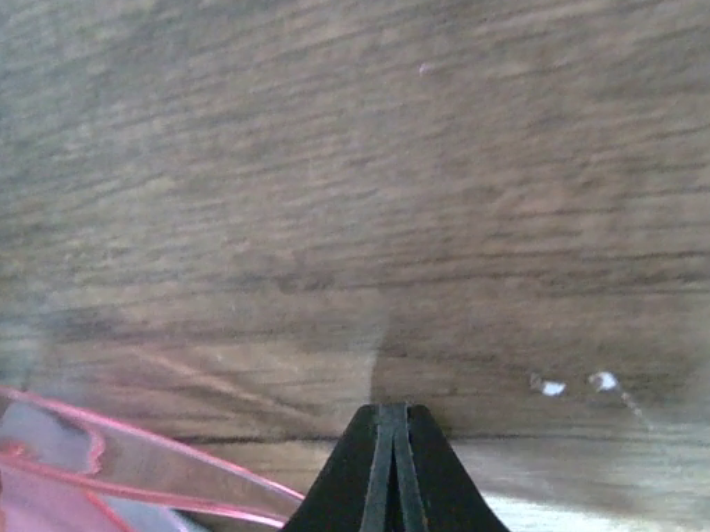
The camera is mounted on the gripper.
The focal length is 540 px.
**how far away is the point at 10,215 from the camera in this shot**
0.114 m

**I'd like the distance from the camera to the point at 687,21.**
0.060 m

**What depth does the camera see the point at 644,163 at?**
0.068 m

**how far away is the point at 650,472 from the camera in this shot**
0.084 m

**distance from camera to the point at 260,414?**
0.110 m

